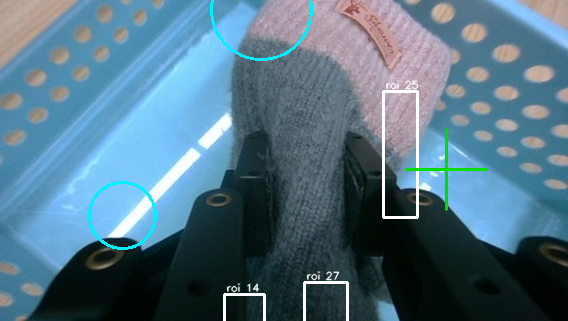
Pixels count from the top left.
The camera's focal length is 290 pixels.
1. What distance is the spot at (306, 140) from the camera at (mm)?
85 millimetres
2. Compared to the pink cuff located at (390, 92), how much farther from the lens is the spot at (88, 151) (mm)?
63 millimetres
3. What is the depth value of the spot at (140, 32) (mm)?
171 millimetres
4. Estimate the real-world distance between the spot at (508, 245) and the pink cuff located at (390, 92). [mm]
136 millimetres
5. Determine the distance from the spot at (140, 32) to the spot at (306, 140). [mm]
144 millimetres
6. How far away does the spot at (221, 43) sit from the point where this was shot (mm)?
191 millimetres
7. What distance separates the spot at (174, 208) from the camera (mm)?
165 millimetres
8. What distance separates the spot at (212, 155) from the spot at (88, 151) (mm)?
72 millimetres
